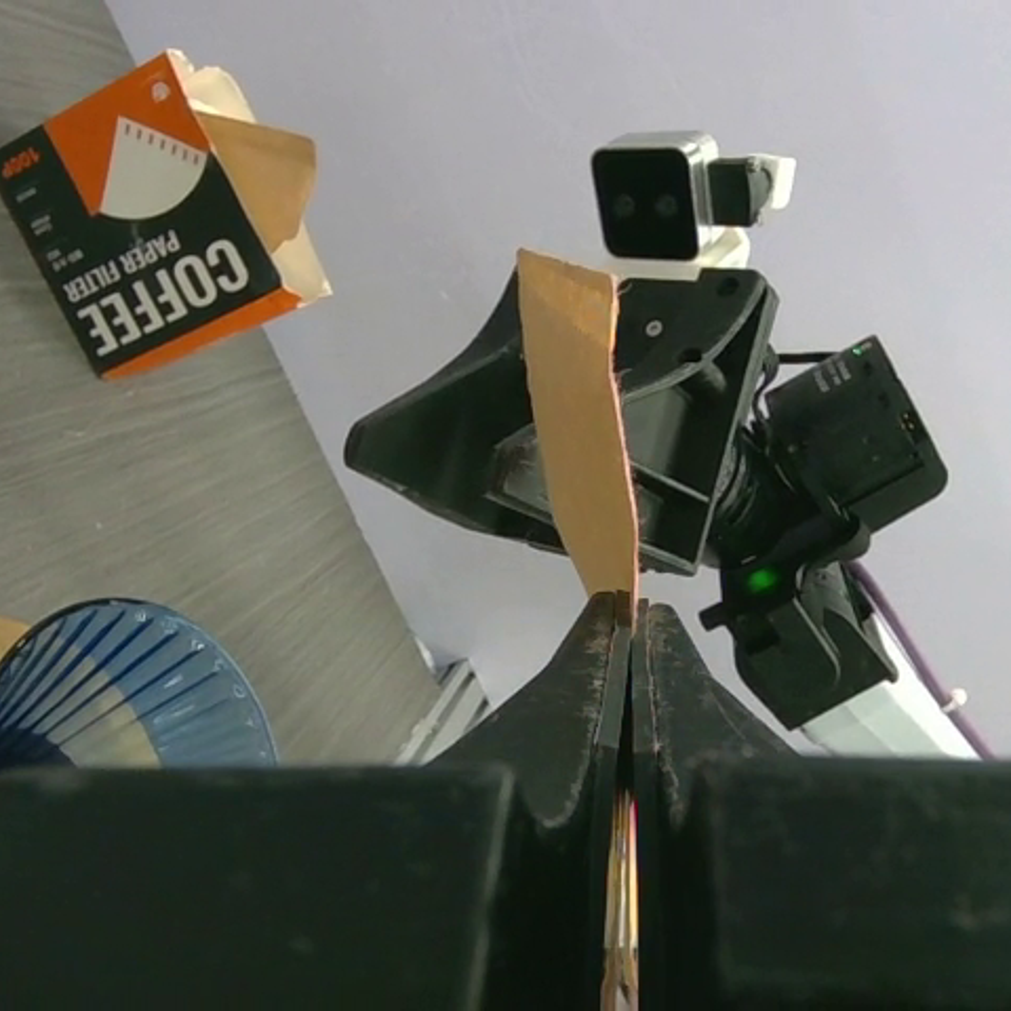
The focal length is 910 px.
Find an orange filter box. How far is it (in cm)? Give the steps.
Location: (150, 184)
Opposite edges: (46, 280), (308, 140)
Size in the image = √((308 − 46)² + (280 − 140)²) = 297 px
Physical size ≈ 17.2 cm
Distance from the camera = focal length × physical size / size in the image = 910 × 17.2 / 297 = 52.7 cm
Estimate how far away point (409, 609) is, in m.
0.809
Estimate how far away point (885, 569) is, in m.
0.773
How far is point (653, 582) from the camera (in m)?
0.788
